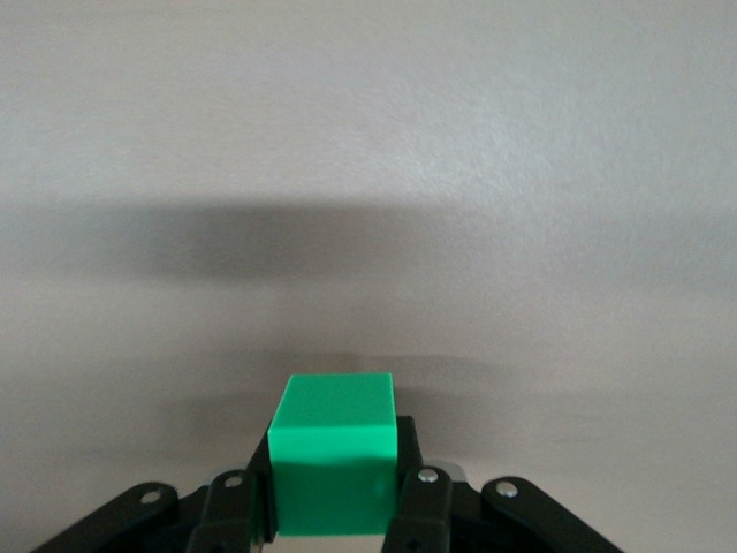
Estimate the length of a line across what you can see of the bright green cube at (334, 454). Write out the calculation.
Actual size ≈ 3.4 cm
Edge pixels: (271, 454), (396, 454)
Size in pixels = 396 - 271 = 125 px
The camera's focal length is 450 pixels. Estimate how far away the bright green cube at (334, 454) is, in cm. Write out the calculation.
Depth = focal length · actual size / size in pixels = 450 · 3.4 / 125 = 12.2 cm
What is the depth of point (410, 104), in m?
0.162
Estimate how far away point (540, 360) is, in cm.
18.0
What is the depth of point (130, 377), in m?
0.184
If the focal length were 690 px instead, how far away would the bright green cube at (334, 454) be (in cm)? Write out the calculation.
Depth = focal length · actual size / size in pixels = 690 · 3.4 / 125 = 18.8 cm
